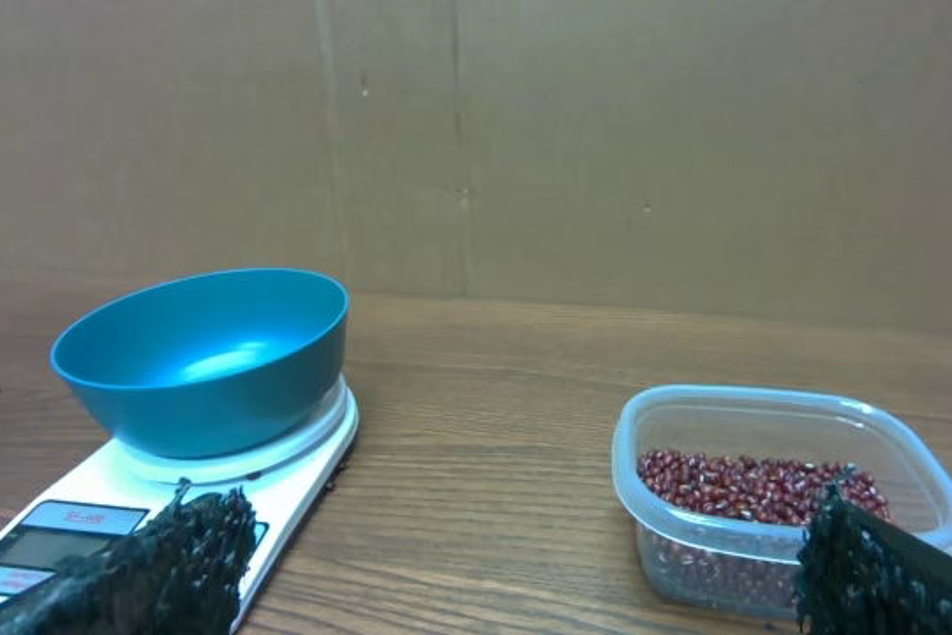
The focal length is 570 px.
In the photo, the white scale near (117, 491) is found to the left of the gripper.
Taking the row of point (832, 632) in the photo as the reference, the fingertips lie above it.
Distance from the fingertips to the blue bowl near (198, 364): 40.7cm.
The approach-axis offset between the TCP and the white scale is 18.7cm.
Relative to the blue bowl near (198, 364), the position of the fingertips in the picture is lower.
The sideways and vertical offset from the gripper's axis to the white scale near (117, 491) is 24.6cm to the left and 16.2cm down.
